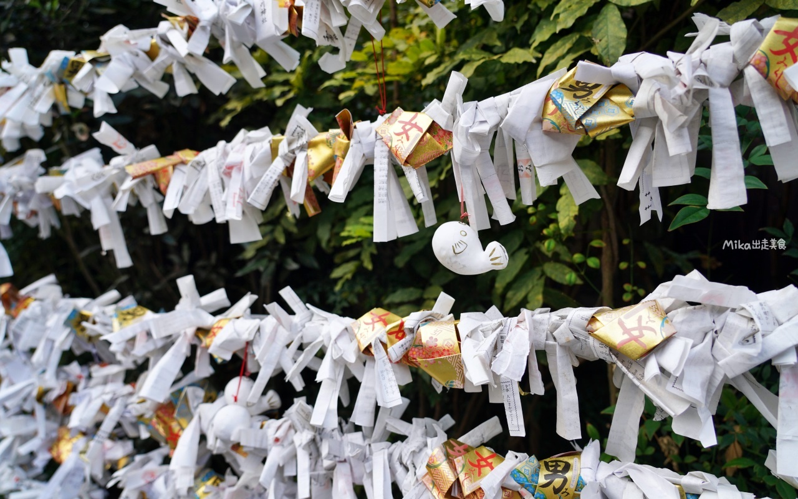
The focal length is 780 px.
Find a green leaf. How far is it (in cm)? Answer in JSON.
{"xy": [567, 213], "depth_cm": 68.5}
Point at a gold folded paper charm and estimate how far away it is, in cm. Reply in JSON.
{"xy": [586, 107], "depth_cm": 49.9}
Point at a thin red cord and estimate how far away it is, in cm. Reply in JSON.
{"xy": [378, 77], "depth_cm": 65.1}
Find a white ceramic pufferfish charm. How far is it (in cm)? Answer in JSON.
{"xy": [466, 250], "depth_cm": 53.7}
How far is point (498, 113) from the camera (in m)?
0.54
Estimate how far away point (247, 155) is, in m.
0.70
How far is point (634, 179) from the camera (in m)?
0.51
